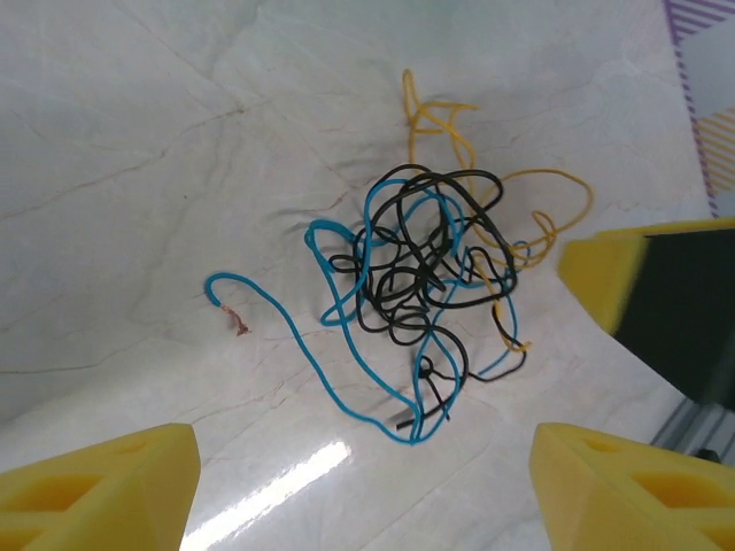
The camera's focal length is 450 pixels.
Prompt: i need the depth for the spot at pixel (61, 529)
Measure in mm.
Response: 56 millimeters

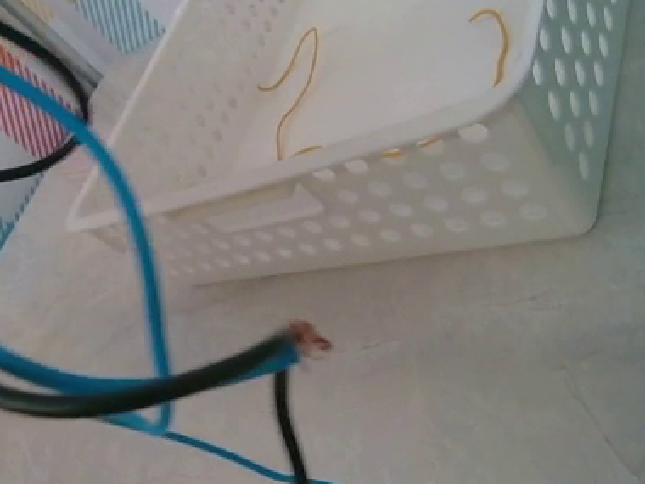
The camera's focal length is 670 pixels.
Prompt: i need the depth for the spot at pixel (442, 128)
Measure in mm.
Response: 202 millimeters

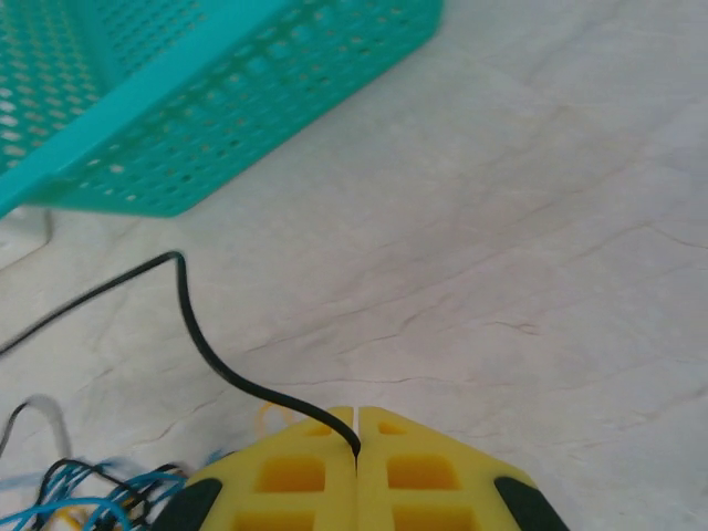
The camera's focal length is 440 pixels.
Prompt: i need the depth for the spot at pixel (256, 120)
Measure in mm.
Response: 204 millimeters

